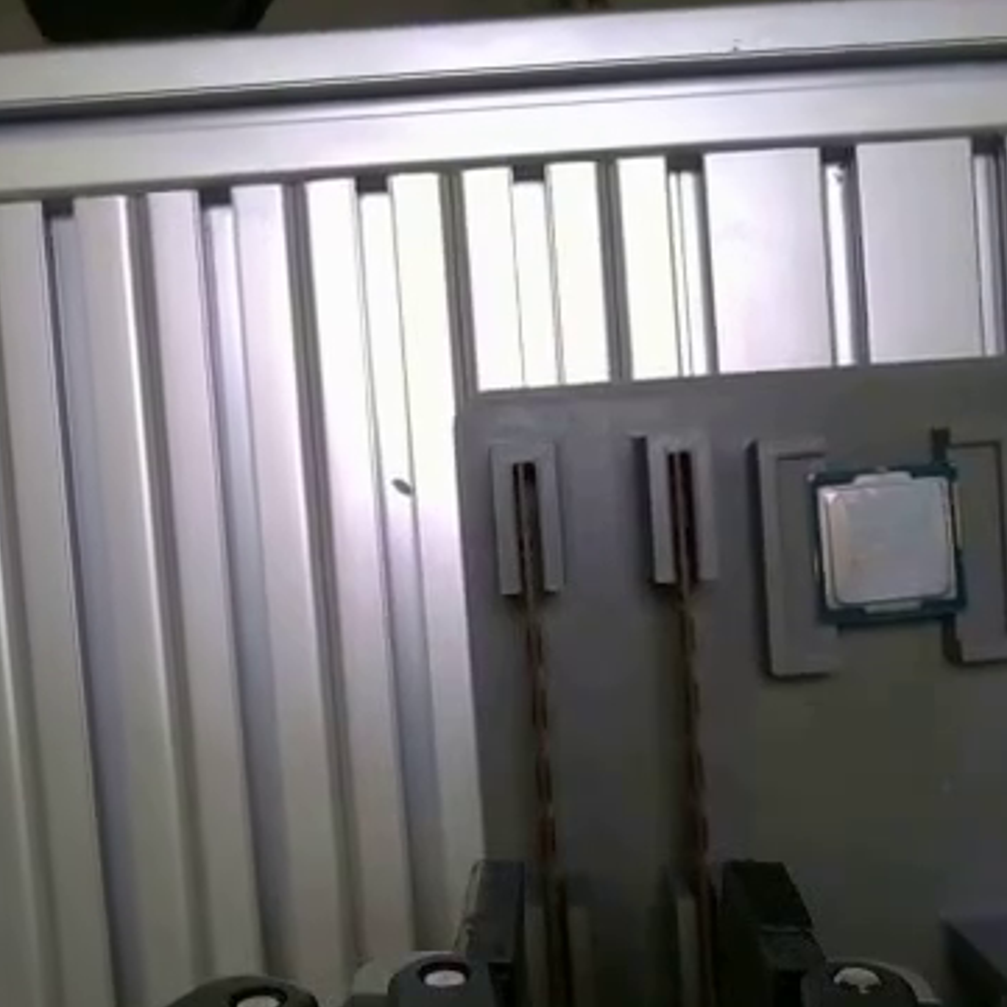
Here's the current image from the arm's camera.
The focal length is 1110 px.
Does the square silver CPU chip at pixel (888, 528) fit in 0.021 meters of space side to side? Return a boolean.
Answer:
false
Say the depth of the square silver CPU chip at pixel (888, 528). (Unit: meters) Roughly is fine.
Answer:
That's 0.27 meters.
